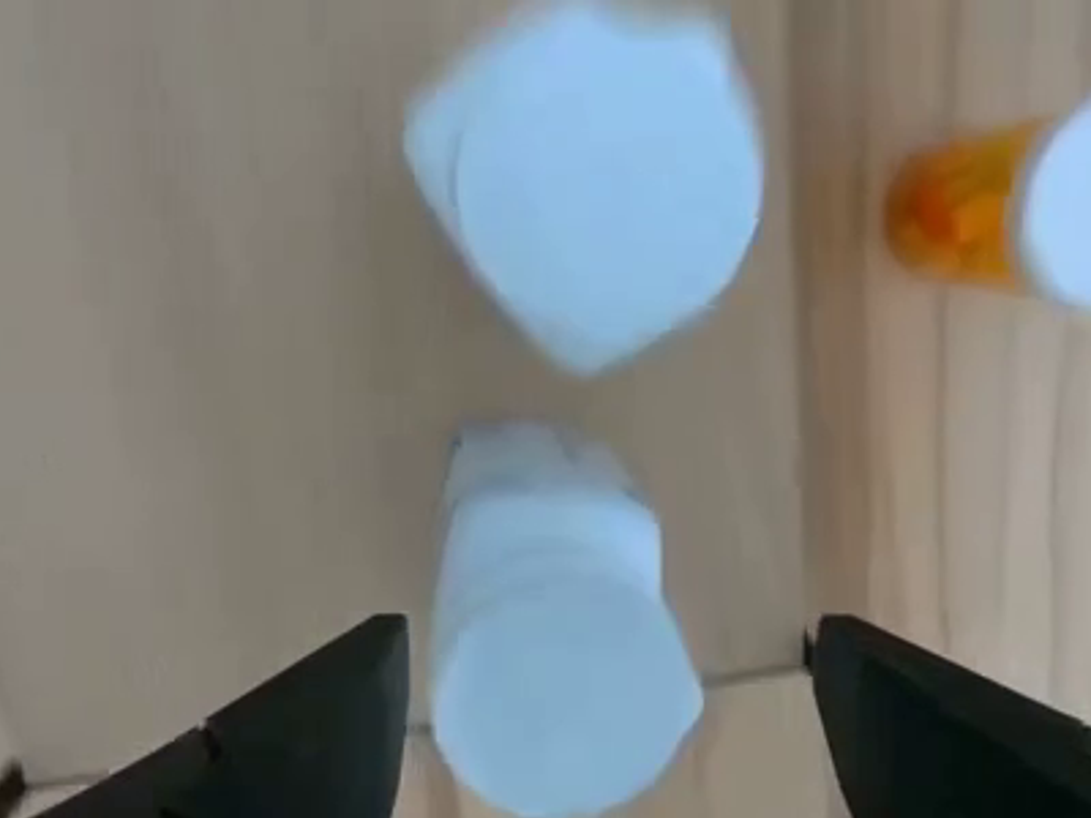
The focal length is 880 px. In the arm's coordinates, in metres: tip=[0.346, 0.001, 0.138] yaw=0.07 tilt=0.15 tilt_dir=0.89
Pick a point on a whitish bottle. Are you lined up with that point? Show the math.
Whitish bottle: at (560, 642)
Where the gripper would land: (615, 618)
Offset right in the picture ~ -0.008 m
Offset up in the picture ~ -0.003 m
Picture right, in the arm's axes = (cos(yaw), sin(yaw)) = (cos(0.07), sin(0.07)) = (0.998, 0.070)
Picture up, in the arm's axes = (-sin(yaw), cos(yaw)) = (-0.070, 0.998)
Move = offset right * picture right + offset up * picture up = -0.008 * (0.998, 0.070) + (-0.003) * (-0.070, 0.998) = (-0.008, -0.004) m
Goal = tip + move = (0.346, 0.001) + (-0.008, -0.004) = (0.338, -0.003) m
Length of the move = sqrt((-0.008)**2 + (-0.004)**2) = 0.009 m
Lined up (within 0.02 m)? 0.009 < 0.02, so yes
